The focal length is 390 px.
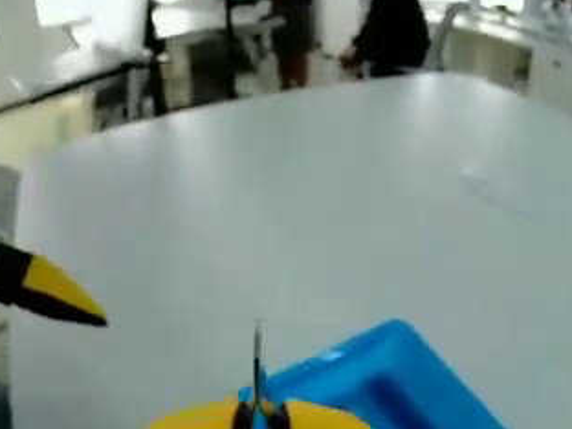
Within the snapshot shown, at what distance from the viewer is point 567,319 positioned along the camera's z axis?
0.293 meters

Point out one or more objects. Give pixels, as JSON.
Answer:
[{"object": "tweezers", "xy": [257, 380]}]

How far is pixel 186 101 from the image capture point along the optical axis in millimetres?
2492

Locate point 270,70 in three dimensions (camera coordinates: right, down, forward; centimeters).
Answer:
(-9.3, -94.4, 243.3)

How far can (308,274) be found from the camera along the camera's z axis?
358 millimetres

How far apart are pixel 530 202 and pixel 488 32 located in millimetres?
2774

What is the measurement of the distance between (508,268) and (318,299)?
0.679 feet

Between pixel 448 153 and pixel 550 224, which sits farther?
pixel 448 153

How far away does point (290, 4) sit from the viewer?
82.59 inches

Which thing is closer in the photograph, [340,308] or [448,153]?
[340,308]

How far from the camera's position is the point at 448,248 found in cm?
38.6

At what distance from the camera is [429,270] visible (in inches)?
14.18

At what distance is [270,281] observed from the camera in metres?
0.351

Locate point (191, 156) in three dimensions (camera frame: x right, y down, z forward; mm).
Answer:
(-139, -86, 561)

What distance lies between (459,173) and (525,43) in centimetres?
245.7

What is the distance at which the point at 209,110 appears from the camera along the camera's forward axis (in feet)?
2.385

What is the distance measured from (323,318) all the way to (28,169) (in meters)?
0.540
